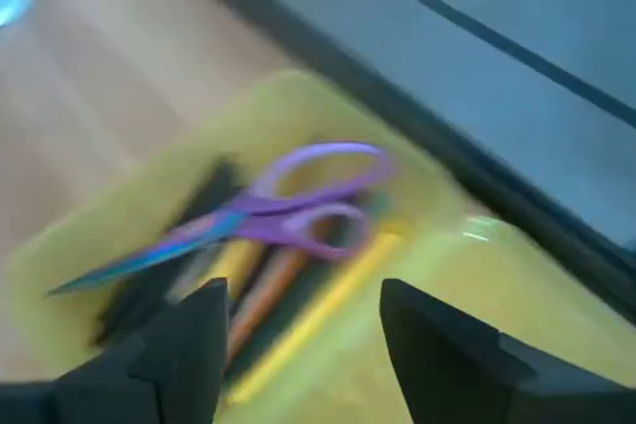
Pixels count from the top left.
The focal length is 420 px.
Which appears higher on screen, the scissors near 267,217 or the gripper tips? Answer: the scissors near 267,217
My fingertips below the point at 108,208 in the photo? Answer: yes
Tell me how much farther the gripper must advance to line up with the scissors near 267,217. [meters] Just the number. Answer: 0.139
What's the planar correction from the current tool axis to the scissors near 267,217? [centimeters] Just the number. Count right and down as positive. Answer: [-1.2, 2.4]
